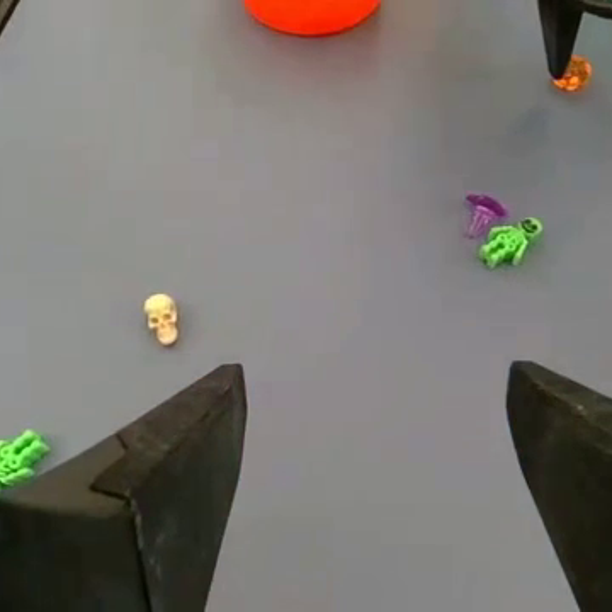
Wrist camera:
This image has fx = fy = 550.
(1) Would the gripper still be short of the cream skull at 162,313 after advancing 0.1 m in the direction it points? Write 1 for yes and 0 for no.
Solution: 1
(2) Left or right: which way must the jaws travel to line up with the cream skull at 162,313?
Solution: left
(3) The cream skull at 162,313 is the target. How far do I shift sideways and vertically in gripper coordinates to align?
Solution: 0.087 m to the left, 0.039 m down
